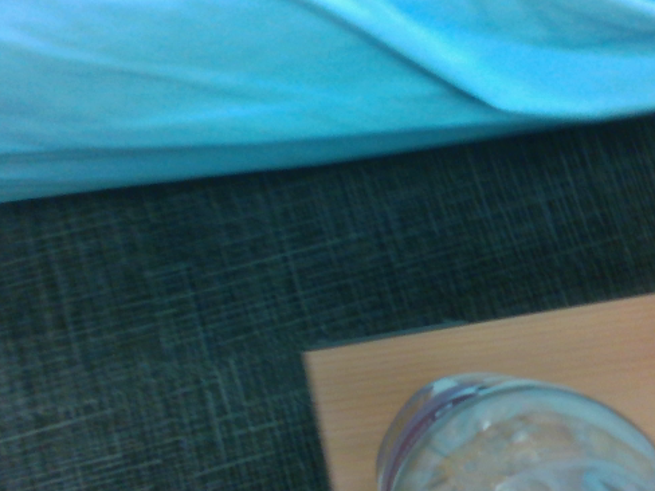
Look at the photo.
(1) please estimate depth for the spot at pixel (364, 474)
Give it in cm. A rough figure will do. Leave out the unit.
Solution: 36
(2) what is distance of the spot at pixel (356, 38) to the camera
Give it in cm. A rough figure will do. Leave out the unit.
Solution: 52
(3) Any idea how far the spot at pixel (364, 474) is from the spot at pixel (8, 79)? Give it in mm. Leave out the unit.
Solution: 342
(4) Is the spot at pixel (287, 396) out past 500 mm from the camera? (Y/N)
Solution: Y
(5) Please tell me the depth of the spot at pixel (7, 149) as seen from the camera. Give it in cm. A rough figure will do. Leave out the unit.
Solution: 59
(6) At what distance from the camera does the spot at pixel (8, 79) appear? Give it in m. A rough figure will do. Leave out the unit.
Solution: 0.53
